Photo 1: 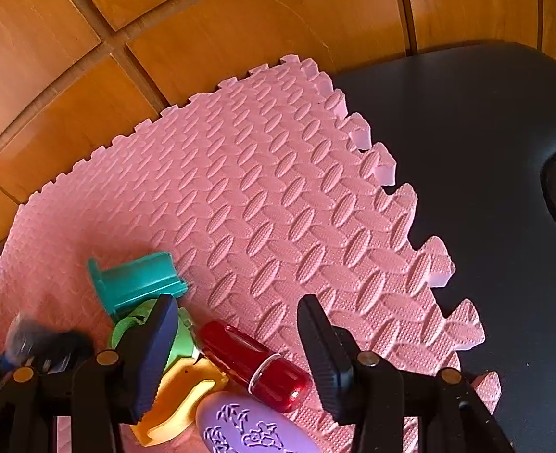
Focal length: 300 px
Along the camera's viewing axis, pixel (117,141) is thirty-seven centimetres out.
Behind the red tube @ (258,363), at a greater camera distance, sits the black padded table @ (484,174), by five centimetres.
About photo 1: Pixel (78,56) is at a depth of twenty-seven centimetres.
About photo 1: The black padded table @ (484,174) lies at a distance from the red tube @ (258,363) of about twenty centimetres.
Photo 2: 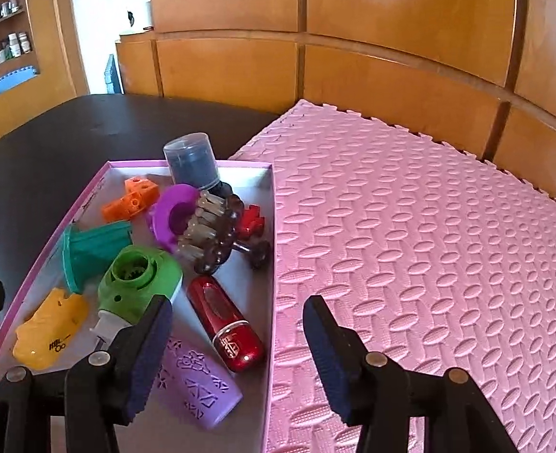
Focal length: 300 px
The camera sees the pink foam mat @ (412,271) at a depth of twenty-five centimetres.
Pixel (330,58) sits forty-six centimetres from the camera.
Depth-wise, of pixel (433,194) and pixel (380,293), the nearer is pixel (380,293).
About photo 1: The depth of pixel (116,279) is seventeen centimetres.
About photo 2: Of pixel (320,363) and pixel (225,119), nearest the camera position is pixel (320,363).
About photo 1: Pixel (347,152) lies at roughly twenty-three centimetres from the camera.
